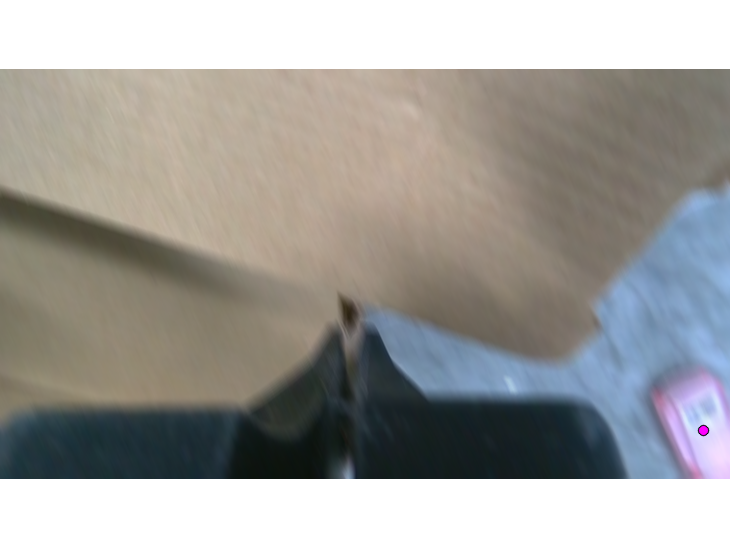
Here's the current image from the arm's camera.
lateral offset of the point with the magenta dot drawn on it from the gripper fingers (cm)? Right 15.0 centimeters
